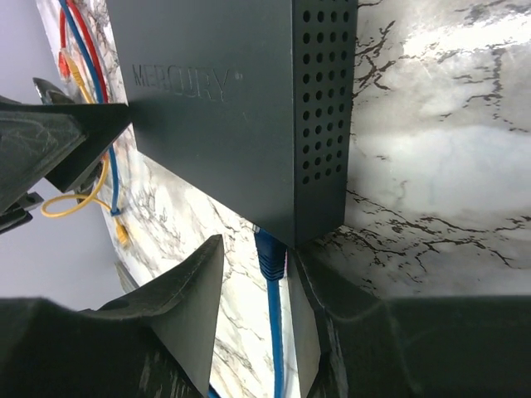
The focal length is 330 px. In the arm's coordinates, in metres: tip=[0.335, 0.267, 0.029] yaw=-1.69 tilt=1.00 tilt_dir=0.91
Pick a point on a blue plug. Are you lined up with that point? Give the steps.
Blue plug: pixel (267, 259)
Going straight down, the gripper lands at: (255, 243)
Gap right in the picture ≈ 0.008 m
Gap up in the picture ≈ -0.005 m
Picture right, in the arm's axes = (cos(yaw), sin(yaw)) = (cos(-1.69), sin(-1.69)) = (-0.119, -0.993)
Picture up, in the arm's axes = (-sin(yaw), cos(yaw)) = (0.993, -0.119)
Move = gap right · picture right + gap up · picture up = 0.008 · (-0.119, -0.993) + (-0.005) · (0.993, -0.119) = (-0.006, -0.007) m
Target = tip + move = (0.335, 0.267) + (-0.006, -0.007) = (0.329, 0.260) m
Distance to move = √((-0.006)² + (-0.007)²) = 0.009 m
Lined up (within 0.02 m)? 0.009 < 0.02, so yes
